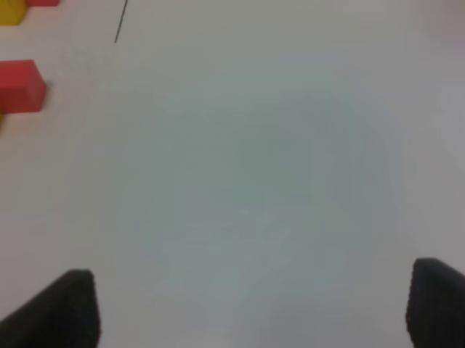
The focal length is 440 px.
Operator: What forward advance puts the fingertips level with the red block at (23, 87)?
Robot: For the fingertips to be even with the red block at (23, 87), the arm must advance 36.2 cm.
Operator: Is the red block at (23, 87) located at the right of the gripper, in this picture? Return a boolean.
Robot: false
